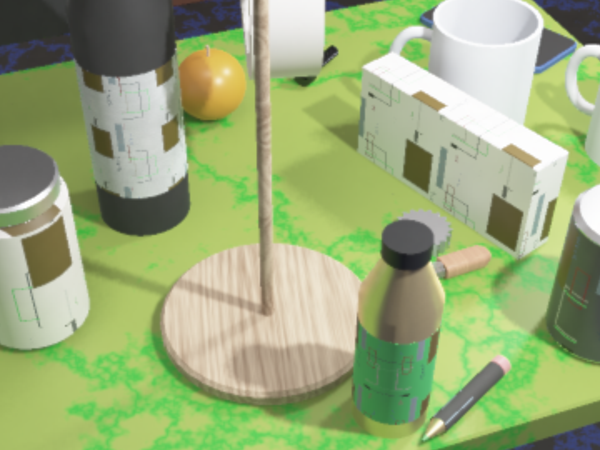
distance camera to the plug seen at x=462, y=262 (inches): 30
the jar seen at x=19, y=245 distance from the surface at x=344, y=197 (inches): 12
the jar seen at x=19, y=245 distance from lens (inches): 25
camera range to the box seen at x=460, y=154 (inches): 31
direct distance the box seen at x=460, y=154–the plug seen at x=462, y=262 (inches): 3
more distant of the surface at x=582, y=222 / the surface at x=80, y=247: surface at x=80, y=247
